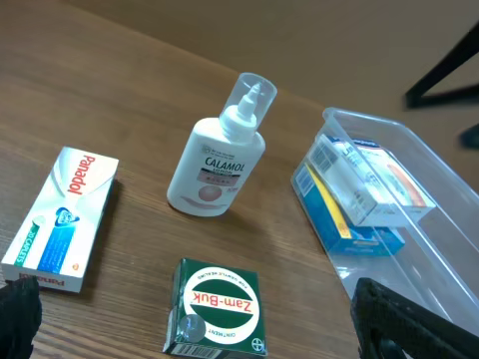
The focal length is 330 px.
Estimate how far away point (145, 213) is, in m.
0.29
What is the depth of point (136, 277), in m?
0.25
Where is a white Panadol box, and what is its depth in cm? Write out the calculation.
Location: (48, 254)
Edges: (30, 210), (96, 230)
Span in pixels = √((96 - 30)² + (230 - 210)²) = 69 px
True span ≈ 4.9 cm
Distance = focal length × true span / span in pixels = 330 × 4.9 / 69 = 23.4 cm
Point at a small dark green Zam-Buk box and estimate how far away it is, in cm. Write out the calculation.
Location: (216, 322)
Edges: (172, 305), (262, 318)
Span in pixels = √((262 - 172)² + (318 - 305)²) = 91 px
True span ≈ 6.4 cm
Distance = focal length × true span / span in pixels = 330 × 6.4 / 91 = 23.2 cm
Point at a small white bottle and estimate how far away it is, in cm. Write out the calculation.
Location: (225, 148)
Edges: (193, 127), (254, 165)
Span in pixels = √((254 - 193)² + (165 - 127)²) = 72 px
True span ≈ 6.0 cm
Distance = focal length × true span / span in pixels = 330 × 6.0 / 72 = 27.5 cm
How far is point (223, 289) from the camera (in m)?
0.23
